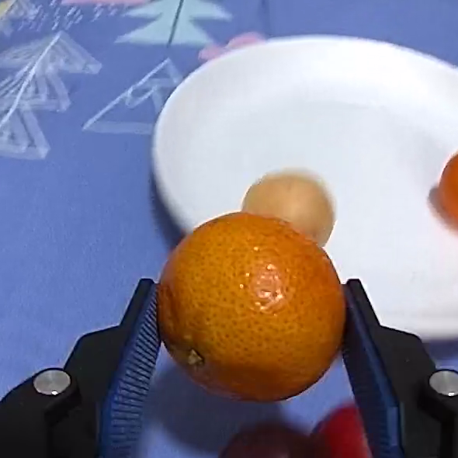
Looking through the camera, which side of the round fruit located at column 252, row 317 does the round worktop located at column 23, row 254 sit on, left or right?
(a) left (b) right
a
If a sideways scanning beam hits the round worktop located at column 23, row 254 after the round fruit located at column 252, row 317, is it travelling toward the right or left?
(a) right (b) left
b
